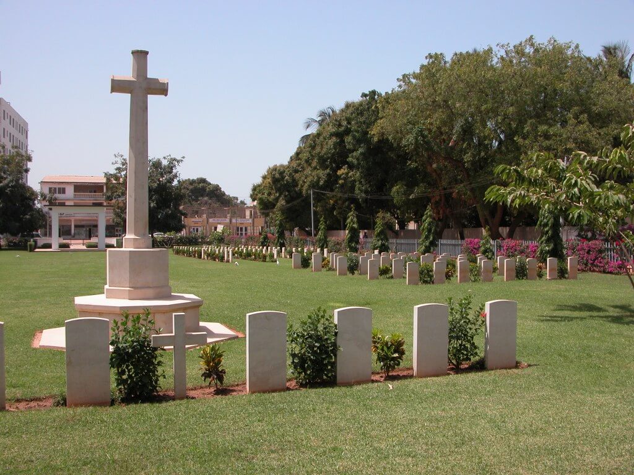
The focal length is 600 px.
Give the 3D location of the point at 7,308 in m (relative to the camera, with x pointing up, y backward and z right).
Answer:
(-1.67, -14.21, -7.28)

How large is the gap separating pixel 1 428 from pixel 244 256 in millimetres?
34732

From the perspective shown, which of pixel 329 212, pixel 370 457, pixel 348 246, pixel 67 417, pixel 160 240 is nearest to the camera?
pixel 370 457

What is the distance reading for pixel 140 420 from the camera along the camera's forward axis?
5570 millimetres

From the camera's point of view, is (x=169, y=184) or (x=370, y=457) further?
(x=169, y=184)

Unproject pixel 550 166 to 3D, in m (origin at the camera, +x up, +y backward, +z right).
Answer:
(1.52, -12.80, 4.96)

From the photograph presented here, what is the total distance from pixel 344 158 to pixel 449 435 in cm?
4170

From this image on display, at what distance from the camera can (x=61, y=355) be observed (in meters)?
8.95

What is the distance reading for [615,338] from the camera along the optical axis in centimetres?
1006

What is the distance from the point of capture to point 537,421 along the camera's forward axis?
558 cm

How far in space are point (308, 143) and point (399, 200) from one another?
12.4 metres

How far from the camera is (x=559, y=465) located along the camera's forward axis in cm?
453

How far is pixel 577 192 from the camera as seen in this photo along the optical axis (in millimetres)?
11805

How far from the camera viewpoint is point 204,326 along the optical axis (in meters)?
11.5

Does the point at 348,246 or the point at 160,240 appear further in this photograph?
the point at 160,240

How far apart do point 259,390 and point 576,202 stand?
897 centimetres

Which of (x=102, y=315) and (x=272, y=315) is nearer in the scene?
(x=272, y=315)

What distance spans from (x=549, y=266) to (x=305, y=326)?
16.0 m

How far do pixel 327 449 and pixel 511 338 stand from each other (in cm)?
411

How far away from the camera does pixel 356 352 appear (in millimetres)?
7238

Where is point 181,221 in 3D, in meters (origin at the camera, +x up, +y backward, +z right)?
(1.62, -61.75, -13.91)

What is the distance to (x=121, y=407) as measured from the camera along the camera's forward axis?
6.09 meters

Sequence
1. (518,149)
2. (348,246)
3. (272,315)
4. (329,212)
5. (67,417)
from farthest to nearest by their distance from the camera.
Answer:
(329,212) > (348,246) > (518,149) > (272,315) > (67,417)
